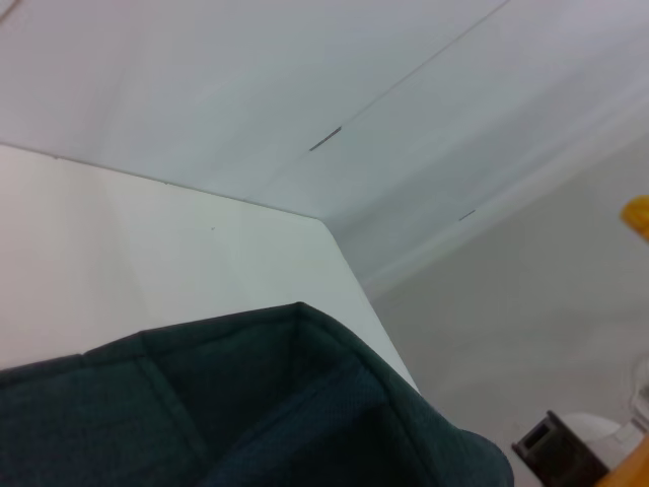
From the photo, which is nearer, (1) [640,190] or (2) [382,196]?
(2) [382,196]

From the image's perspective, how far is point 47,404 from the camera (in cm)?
33.5

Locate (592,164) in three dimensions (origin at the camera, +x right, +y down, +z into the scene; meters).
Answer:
(0.599, -0.178, 1.362)

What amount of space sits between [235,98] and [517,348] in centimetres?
111.5

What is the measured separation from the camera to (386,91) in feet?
2.041

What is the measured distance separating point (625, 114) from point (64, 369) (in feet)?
3.456

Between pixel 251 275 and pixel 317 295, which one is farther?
pixel 317 295

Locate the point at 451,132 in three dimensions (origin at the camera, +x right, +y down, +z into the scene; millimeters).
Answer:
(174, -149, 807)

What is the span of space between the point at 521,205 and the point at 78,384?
3.997 feet

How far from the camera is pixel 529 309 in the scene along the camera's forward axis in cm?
142.2

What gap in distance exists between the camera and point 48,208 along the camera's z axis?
44.7 centimetres

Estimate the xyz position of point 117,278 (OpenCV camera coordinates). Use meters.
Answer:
(-0.152, 0.024, 0.468)

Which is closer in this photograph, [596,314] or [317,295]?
[317,295]

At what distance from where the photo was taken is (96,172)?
1.698 feet

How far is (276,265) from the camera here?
0.708 meters

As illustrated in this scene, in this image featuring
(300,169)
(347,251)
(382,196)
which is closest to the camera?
(300,169)

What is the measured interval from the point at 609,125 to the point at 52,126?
99.4 cm

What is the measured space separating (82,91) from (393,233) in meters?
0.776

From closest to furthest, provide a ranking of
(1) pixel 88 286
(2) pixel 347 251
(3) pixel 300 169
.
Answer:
1. (1) pixel 88 286
2. (3) pixel 300 169
3. (2) pixel 347 251

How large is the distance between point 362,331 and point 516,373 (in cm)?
75.2

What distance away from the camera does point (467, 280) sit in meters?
1.469

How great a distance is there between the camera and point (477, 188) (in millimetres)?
1110

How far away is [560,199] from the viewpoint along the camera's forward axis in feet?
4.584
